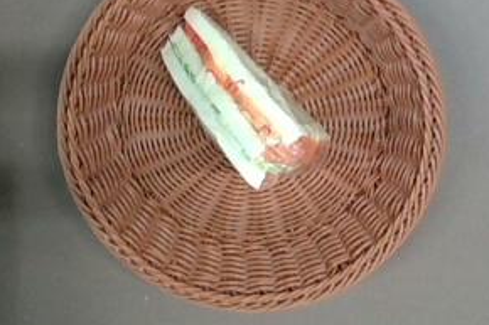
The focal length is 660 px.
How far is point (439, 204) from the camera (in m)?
0.558
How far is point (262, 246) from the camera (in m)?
0.548
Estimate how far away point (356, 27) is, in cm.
51.3
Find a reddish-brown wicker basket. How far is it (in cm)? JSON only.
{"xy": [230, 246], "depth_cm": 54.7}
